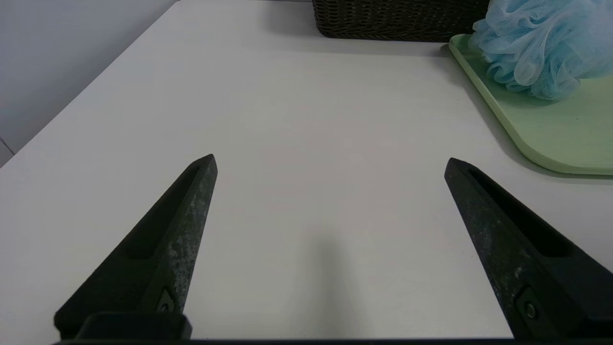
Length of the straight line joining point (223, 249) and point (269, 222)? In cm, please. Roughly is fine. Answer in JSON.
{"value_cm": 3}

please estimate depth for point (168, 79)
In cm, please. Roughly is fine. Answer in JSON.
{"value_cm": 34}

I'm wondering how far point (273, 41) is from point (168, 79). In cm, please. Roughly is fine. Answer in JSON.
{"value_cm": 15}

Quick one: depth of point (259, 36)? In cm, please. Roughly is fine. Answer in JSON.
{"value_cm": 43}

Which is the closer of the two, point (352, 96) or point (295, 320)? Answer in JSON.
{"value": "point (295, 320)"}

